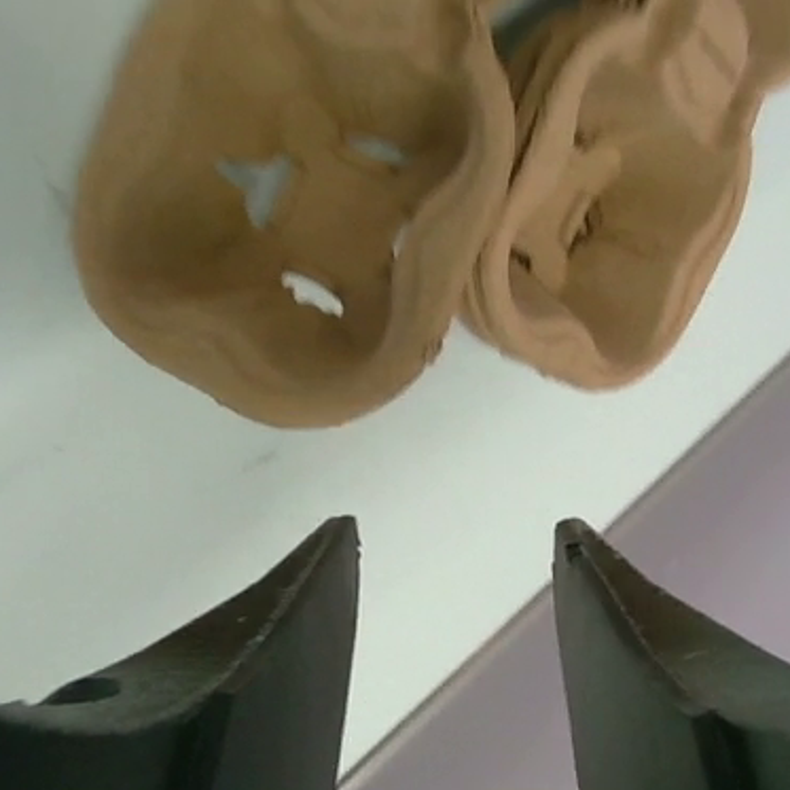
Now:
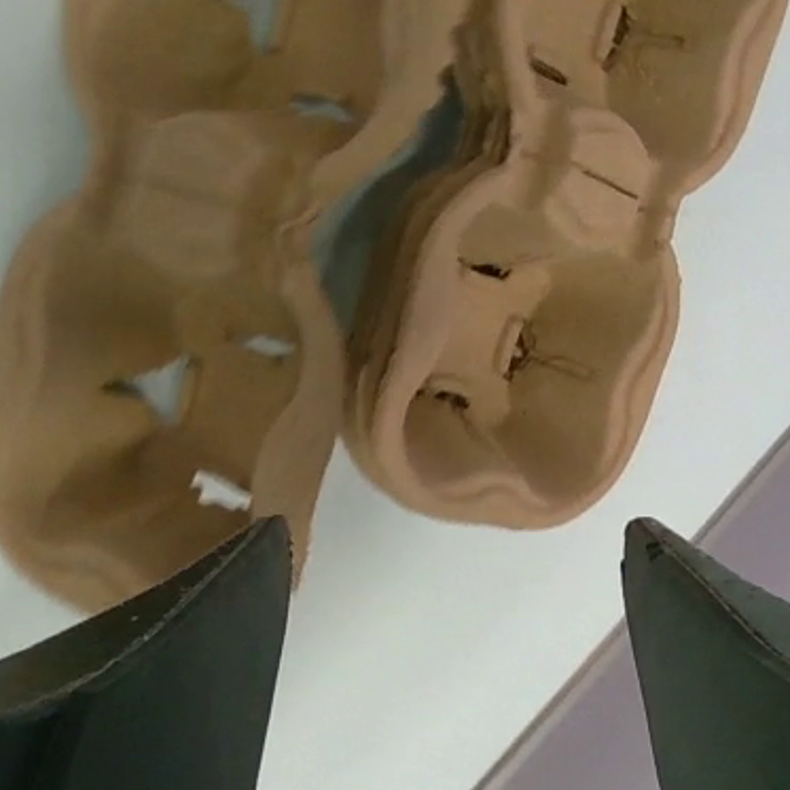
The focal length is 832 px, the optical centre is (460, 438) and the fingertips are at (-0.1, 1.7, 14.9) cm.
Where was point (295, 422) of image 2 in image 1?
[458, 202]
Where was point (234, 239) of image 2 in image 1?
[416, 9]
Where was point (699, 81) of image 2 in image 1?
out of view
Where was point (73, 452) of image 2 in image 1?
[181, 224]
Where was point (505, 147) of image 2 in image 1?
out of view
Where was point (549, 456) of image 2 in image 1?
[609, 323]
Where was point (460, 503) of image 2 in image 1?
[541, 341]
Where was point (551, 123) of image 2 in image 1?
out of view
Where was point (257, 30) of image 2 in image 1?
out of view
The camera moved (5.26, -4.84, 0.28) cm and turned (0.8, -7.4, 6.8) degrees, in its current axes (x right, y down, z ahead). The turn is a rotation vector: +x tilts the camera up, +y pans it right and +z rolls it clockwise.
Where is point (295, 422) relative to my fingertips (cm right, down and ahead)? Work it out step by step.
Same point in image 1: (458, 202)
Lens distortion: small
Without the rotation = (458, 202) rotated by (-0.8, 7.4, -6.8) degrees = (538, 209)
Disparity in x = 538 - 295 = 243 px
Pixels from centre = 538 - 460 = 78 px
Depth = (focal length · move right - pixels from centre · move ahead) / disparity = (832 · 5.26 - 78 · 0.28) / 243 = (4376.32 - 21.84) / 243 = 4354.48 / 243 = 17.9 cm
Right of the camera = (x - centre x) · depth / focal length = (295 - 460) · 17.9 / 832 = -3.5 cm
Down from the camera = (y - centre y) · depth / focal length = (422 - 438) · 17.9 / 832 = -0.3 cm
From the fingertips = (right, down, depth) - fingertips = (-3.5, -0.3, 17.9) - (-0.1, 1.7, 14.9) = (-3.4, -2.0, 3.0) cm
If I closed now, would that point be between the fingertips? no
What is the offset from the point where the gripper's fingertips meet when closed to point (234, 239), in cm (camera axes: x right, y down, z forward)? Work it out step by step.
Same point in image 1: (416, 9)
Lens distortion: small
Without the rotation = (416, 9) rotated by (-0.8, 7.4, -6.8) degrees = (474, 26)
Disparity in x = 474 - 234 = 240 px
Pixels from centre = 474 - 460 = 14 px
Depth = (focal length · move right - pixels from centre · move ahead) / disparity = (832 · 5.26 - 14 · 0.28) / 240 = (4376.32 - 3.92) / 240 = 4372.4 / 240 = 18.2 cm
Right of the camera = (x - centre x) · depth / focal length = (234 - 460) · 18.2 / 832 = -4.9 cm
Down from the camera = (y - centre y) · depth / focal length = (239 - 438) · 18.2 / 832 = -4.4 cm
From the fingertips = (right, down, depth) - fingertips = (-4.9, -4.4, 18.2) - (-0.1, 1.7, 14.9) = (-4.8, -6.1, 3.3) cm
If I closed now, would that point be between the fingertips? no
